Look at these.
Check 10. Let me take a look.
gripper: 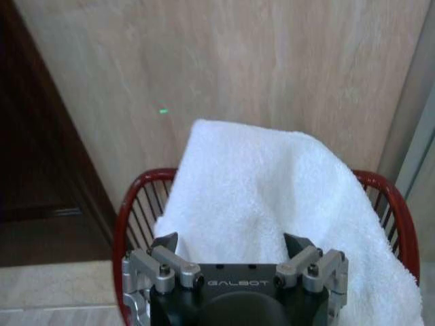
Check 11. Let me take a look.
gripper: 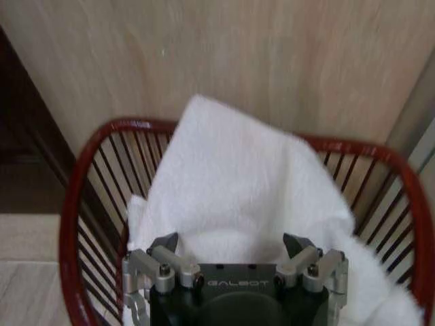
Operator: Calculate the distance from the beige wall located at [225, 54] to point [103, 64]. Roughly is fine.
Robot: That's roughly 16 centimeters.
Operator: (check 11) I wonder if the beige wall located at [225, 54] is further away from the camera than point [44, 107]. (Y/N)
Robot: N
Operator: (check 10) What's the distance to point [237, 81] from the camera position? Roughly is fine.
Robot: Looks like 32 centimeters.
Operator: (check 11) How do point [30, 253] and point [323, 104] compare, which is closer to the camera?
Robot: Should be point [323, 104].
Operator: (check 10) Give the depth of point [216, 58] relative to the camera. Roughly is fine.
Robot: That's 31 centimeters.
